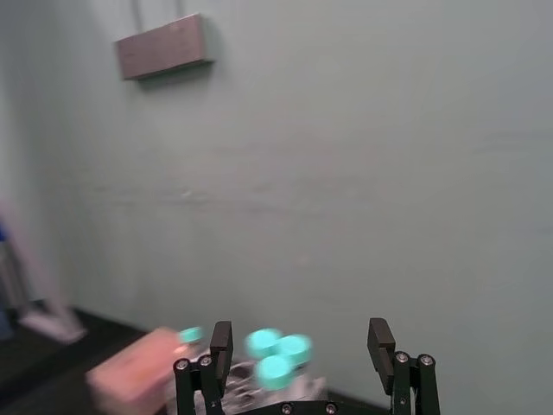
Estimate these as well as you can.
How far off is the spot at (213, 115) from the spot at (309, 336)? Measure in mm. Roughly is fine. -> roughly 553 mm
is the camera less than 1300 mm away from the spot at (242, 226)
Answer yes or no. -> yes
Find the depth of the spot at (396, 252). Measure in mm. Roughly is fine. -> roughly 642 mm
